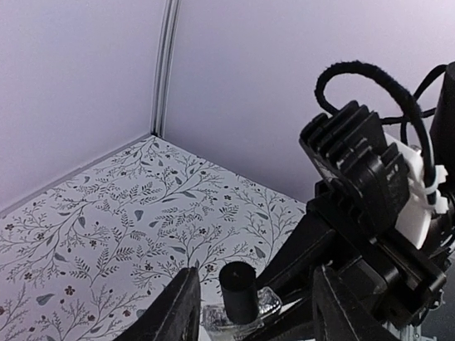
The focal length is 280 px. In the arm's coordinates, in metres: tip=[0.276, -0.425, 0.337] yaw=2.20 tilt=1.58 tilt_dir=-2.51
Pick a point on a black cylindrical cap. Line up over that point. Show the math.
Black cylindrical cap: at (237, 275)
Going straight down, the gripper lands at: (246, 303)
Gap right in the image ≈ -0.006 m
Gap up in the image ≈ 0.008 m
Image right, in the arm's axes = (cos(yaw), sin(yaw)) = (cos(2.20), sin(2.20)) = (-0.589, 0.808)
Image up, in the arm's axes = (-sin(yaw), cos(yaw)) = (-0.808, -0.589)
Move = gap right * image right + gap up * image up = -0.006 * (-0.589, 0.808) + 0.008 * (-0.808, -0.589) = (-0.003, -0.010) m
Target = tip + move = (0.276, -0.425) + (-0.003, -0.010) = (0.273, -0.435) m
Distance to move = sqrt((-0.003)^2 + (-0.010)^2) = 0.010 m
Already lined up (within 0.02 m)? 0.010 < 0.02, so yes
